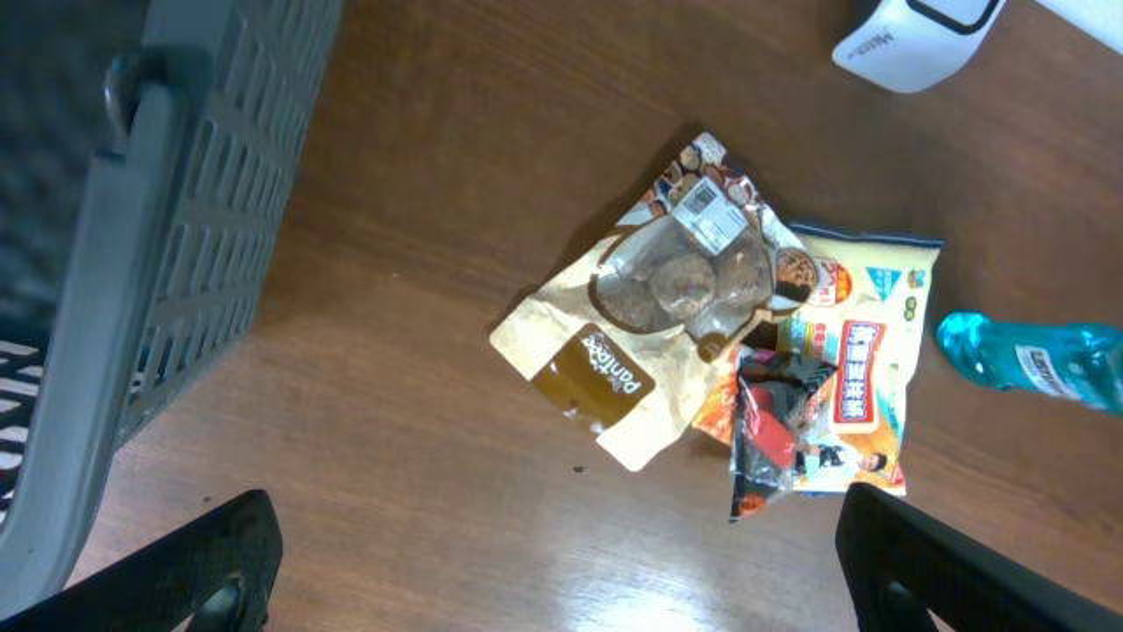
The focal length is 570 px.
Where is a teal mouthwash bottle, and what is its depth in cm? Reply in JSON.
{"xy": [1058, 360], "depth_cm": 39.8}
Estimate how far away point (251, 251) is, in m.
0.32
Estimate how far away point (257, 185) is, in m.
0.27
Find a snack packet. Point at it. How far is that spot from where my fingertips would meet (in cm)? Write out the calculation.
Where the fingertips would meet: at (558, 518), depth ~ 9.5 cm
Snack packet: at (618, 339), depth ~ 41.7 cm
Ahead = object depth - fingertip depth = 41.7 - 9.5 = 32.2 cm
Right of the fingertips ~ 4.0 cm
Down from the fingertips ~ -1.7 cm
Straight-line distance = sqrt(ahead**2 + right**2 + down**2) = sqrt(32.2**2 + 4.0**2 + (-1.7)**2) = 32.5 cm
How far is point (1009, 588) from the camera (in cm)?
6.4
